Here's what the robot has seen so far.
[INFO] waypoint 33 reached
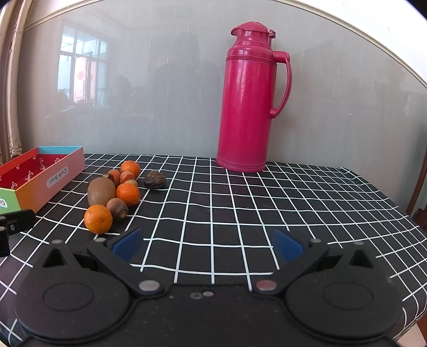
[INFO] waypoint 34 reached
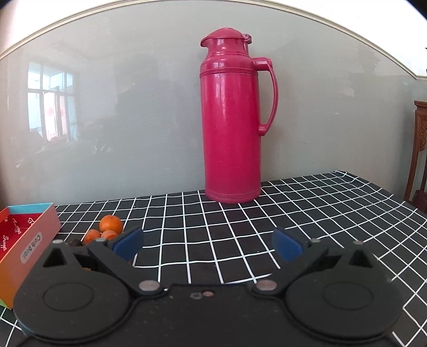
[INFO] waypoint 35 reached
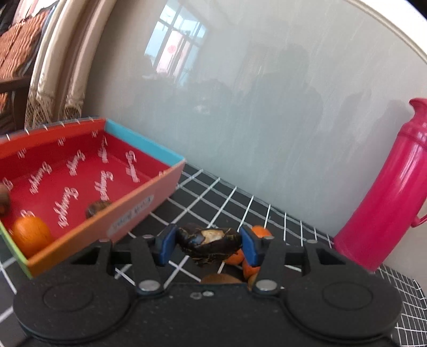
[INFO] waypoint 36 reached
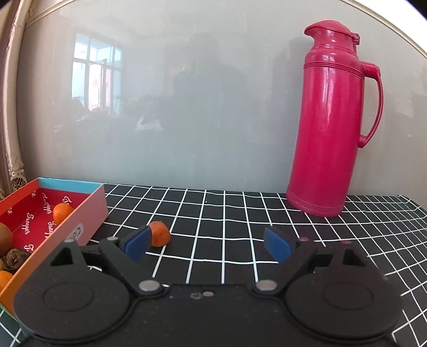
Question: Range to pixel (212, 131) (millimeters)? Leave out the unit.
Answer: 418

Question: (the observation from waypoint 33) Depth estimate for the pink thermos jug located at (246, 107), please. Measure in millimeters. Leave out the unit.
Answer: 437

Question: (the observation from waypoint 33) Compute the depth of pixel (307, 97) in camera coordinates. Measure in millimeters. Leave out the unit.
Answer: 528

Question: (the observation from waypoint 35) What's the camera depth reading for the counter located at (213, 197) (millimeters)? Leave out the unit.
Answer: 343

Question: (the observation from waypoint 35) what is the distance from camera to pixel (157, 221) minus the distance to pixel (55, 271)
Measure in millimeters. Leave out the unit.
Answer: 188

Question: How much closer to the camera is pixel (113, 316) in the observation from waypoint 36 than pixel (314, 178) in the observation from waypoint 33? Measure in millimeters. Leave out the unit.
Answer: 453

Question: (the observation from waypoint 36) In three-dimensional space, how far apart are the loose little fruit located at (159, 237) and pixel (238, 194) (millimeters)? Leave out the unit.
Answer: 216

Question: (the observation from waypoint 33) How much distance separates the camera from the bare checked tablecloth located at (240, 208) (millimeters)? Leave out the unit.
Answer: 334

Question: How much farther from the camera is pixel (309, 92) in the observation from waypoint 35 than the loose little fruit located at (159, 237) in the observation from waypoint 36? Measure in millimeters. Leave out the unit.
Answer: 97

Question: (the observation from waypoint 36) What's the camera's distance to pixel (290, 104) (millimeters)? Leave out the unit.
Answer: 385

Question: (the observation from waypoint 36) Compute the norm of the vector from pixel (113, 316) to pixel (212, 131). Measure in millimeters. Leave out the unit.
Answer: 406

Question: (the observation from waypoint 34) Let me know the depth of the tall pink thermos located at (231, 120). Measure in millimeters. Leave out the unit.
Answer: 385

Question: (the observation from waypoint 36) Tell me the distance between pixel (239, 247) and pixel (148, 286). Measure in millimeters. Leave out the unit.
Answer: 221

